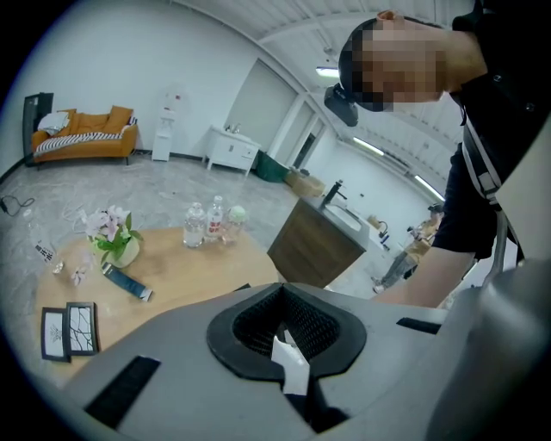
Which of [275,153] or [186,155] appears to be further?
[275,153]

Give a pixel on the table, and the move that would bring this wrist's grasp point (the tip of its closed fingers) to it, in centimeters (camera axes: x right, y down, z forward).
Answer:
[173,276], offset (-37.8, 14.5, 25.3)

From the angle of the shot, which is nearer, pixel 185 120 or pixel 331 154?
pixel 185 120

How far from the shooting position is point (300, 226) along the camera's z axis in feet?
2.63

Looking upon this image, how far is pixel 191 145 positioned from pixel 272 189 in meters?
2.03

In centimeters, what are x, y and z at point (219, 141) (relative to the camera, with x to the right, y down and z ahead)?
(-111.5, -145.8, 209.2)

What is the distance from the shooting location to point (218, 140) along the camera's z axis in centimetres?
206.9

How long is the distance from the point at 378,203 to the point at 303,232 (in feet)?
17.39

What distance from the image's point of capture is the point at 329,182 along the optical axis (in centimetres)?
560.3

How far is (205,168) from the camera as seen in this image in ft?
7.53

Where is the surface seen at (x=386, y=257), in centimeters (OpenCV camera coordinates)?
(352.9, 125.3, 345.3)

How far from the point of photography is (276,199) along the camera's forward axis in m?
2.75

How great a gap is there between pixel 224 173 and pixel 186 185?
1.10 metres

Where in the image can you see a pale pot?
(128, 252)

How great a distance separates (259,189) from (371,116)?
11.258ft

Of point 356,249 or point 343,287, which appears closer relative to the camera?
point 356,249

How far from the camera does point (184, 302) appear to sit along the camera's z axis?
0.32m

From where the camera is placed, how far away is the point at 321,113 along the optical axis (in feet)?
11.86

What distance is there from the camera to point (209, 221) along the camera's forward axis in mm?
496
